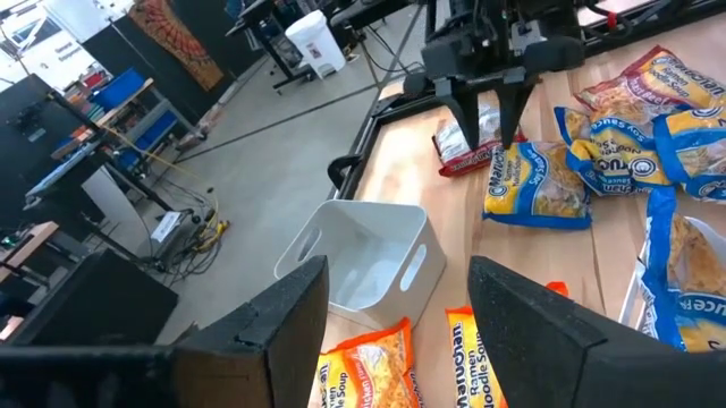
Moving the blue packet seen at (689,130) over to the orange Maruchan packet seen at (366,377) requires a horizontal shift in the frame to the left.
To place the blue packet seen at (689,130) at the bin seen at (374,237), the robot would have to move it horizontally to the left in the image.
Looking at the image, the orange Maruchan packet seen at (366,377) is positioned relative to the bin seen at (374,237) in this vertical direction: down.
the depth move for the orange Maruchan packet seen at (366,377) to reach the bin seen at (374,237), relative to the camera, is farther
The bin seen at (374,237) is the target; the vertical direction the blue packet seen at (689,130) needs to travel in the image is down.
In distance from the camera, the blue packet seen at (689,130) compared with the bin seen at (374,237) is closer.
